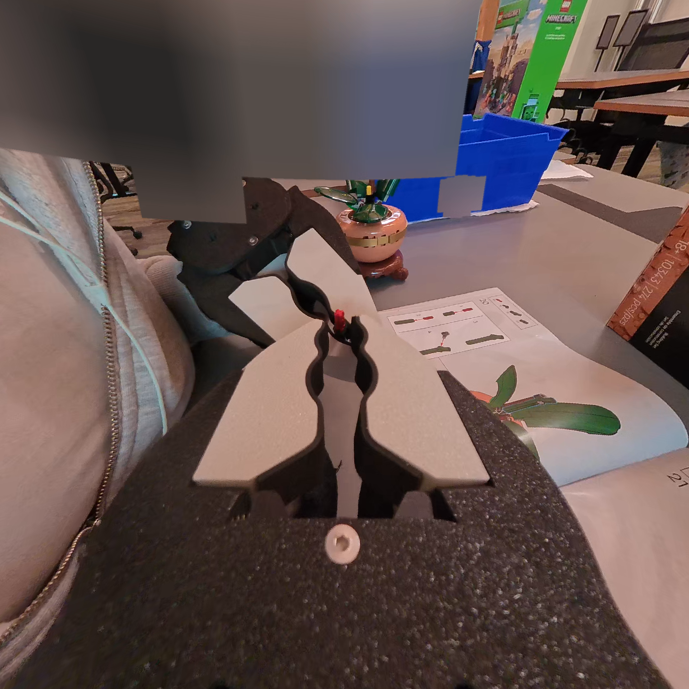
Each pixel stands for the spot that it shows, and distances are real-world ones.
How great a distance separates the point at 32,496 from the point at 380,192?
32.8 cm

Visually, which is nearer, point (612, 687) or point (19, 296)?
point (612, 687)

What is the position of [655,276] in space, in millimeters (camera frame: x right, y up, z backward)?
(240, 53, -224)

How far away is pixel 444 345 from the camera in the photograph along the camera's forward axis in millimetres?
265

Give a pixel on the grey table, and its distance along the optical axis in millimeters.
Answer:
[521,254], 376 millimeters

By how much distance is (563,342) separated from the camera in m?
0.257

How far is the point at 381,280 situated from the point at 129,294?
0.258 meters

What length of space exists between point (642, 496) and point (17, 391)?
0.315 metres

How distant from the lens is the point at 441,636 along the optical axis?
4.0 cm

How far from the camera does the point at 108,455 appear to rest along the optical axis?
0.510 ft

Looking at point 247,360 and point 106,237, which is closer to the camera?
point 106,237

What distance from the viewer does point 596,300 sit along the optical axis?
0.297 metres

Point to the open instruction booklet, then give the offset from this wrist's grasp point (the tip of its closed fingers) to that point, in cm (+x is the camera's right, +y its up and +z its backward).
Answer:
(558, 373), offset (17.2, -3.3, -8.7)

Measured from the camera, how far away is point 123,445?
0.160 metres

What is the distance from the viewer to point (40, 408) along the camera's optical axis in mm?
125

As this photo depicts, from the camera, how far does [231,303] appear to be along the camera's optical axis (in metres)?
0.155

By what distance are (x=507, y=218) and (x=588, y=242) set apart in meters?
0.120

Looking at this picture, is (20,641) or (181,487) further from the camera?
(20,641)

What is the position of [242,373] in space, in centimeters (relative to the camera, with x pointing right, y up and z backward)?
(-3.3, -0.9, -9.2)
